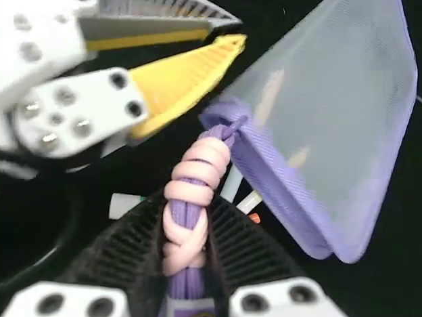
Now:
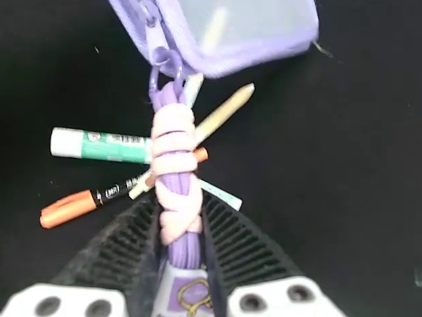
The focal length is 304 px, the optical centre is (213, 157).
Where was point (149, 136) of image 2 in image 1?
hidden
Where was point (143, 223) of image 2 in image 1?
on the gripper
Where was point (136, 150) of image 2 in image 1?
hidden
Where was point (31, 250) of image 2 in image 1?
hidden
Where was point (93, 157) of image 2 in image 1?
hidden
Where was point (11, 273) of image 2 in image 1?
out of view
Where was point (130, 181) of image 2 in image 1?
hidden
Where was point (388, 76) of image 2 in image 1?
out of view
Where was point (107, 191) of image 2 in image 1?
hidden
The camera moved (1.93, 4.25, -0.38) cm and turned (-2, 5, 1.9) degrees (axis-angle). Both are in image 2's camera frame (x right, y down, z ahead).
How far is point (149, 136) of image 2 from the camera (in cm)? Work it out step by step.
In image 1: hidden, so can't triangulate
Depth by eye ≈ 25.3 cm
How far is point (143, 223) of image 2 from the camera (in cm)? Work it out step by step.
In image 1: it moves with the camera, so can't triangulate
Depth by eye ≈ 10.6 cm
